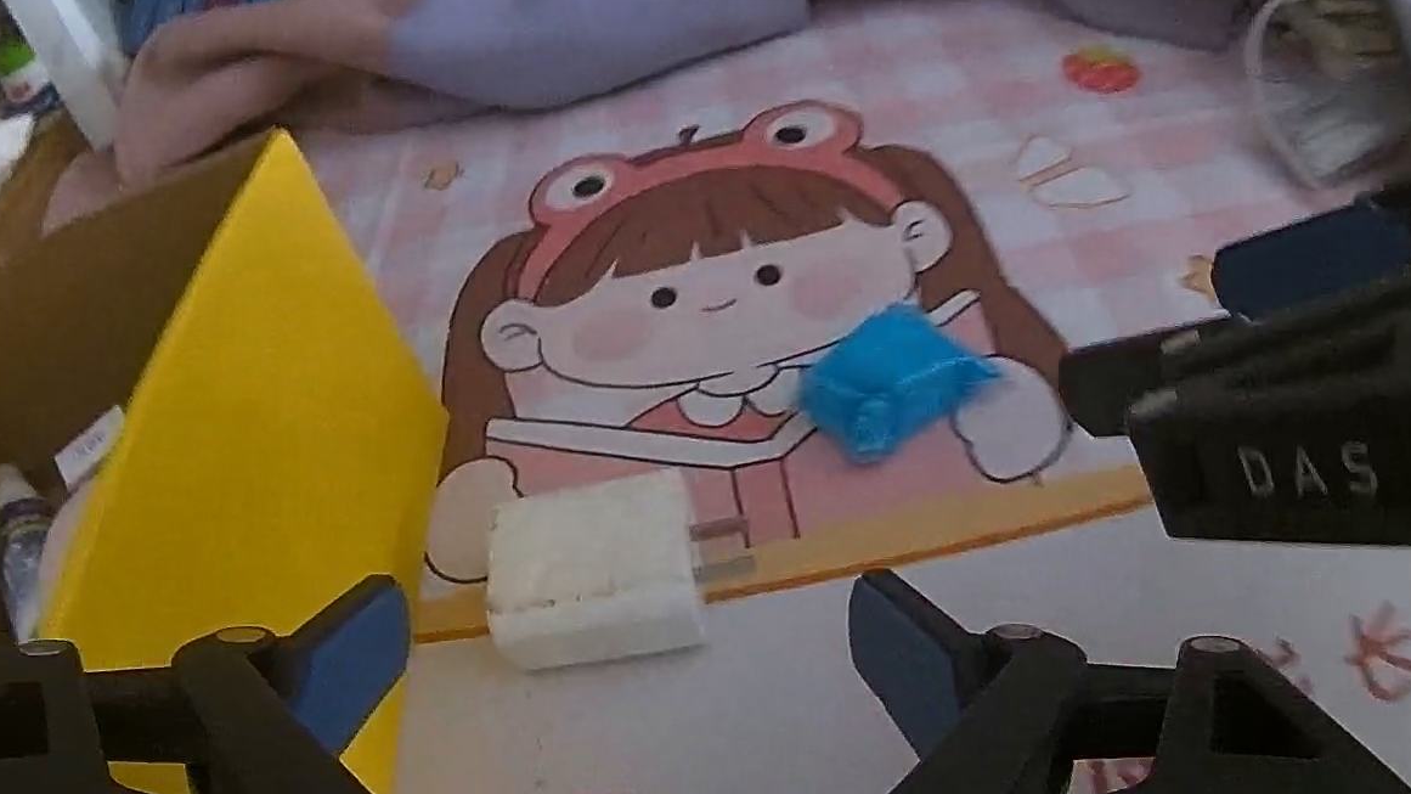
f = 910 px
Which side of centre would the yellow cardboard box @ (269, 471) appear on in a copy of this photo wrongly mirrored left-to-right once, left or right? right
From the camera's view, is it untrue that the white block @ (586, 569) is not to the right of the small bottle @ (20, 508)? yes
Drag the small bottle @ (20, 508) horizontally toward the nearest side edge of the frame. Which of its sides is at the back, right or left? right
